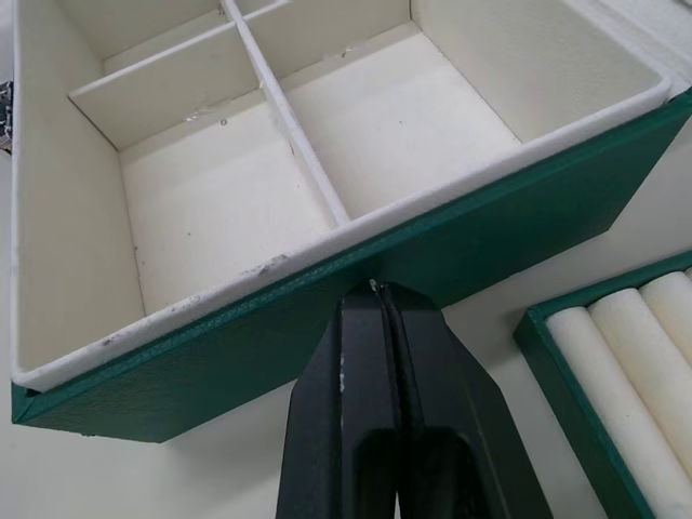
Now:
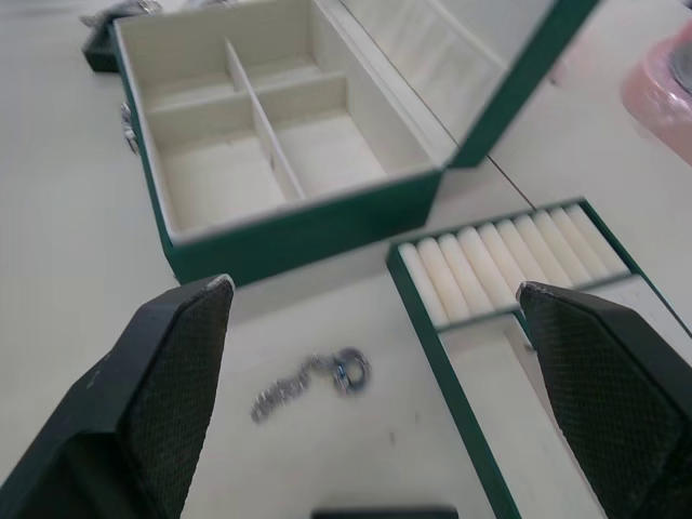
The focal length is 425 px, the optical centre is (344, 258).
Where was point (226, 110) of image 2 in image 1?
[205, 64]
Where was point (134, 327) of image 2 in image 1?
on the gripper
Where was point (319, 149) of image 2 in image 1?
[374, 108]
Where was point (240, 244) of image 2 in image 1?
[186, 373]
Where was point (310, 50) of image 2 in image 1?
out of view
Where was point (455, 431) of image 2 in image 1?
out of view
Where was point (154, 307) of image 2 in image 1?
on the gripper
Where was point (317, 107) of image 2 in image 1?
[365, 29]
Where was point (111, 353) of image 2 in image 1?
on the gripper
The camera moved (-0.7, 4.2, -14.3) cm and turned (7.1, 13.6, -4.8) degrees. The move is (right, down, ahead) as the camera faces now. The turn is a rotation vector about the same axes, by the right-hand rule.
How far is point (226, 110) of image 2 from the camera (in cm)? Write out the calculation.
Same point in image 1: (205, 64)
Lens distortion: small
Without the rotation = (205, 64) rotated by (-7.1, -13.6, 4.8) degrees = (109, 92)
Shift in x = 109 - 226 = -117 px
Pixels from centre = 109 - 344 = -235 px
Depth = (focal length · move right - pixels from centre · move ahead) / shift = (425 · (-0.7) - (-235) · (-14.3)) / (-117) = (-297.5 - 3360.5) / (-117) = -3658 / (-117) = 31.3 cm
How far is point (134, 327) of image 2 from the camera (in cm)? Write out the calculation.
Same point in image 1: it moves with the camera, so can't triangulate
Depth ≈ 6.9 cm
